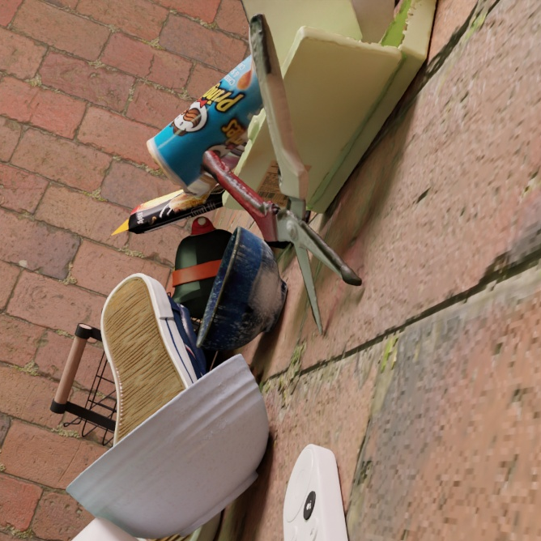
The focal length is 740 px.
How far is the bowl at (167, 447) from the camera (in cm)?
51.1
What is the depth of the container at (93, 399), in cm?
94.7
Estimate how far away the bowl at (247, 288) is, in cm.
66.0
